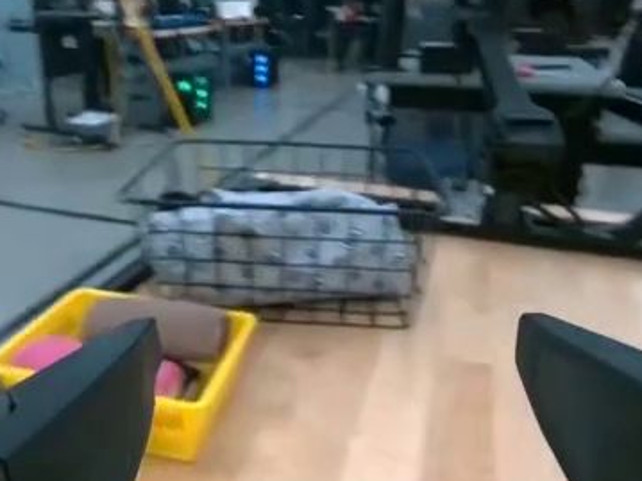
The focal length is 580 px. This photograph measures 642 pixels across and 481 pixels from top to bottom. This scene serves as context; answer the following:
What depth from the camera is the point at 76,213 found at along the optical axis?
9.558ft

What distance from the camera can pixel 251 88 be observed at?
532.3 cm

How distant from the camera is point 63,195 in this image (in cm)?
315.6

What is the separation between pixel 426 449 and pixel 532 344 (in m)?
0.31

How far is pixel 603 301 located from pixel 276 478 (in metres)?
0.40

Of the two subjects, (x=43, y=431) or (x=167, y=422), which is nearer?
(x=43, y=431)

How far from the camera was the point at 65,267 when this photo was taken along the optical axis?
2361 millimetres

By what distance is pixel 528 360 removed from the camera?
0.348 ft

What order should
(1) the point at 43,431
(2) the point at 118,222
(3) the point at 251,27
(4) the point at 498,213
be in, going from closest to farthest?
(1) the point at 43,431 → (4) the point at 498,213 → (2) the point at 118,222 → (3) the point at 251,27

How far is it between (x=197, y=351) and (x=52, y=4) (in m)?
4.25

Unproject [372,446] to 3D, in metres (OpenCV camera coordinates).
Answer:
(0.034, 0.136, 0.387)

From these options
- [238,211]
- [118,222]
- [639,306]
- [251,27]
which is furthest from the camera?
[251,27]

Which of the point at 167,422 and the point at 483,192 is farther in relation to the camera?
the point at 483,192

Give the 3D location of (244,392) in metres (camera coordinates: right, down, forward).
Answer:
(-0.058, 0.113, 0.430)

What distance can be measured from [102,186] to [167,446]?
10.557ft

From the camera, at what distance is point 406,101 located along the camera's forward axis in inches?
45.17

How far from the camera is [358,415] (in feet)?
1.36

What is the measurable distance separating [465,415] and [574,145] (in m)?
0.79

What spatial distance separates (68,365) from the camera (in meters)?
0.08

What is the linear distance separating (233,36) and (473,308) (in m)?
4.98

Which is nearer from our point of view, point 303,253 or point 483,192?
point 303,253

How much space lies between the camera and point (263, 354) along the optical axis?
18.72 inches

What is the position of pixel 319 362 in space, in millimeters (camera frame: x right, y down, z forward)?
(-2, 98, 472)
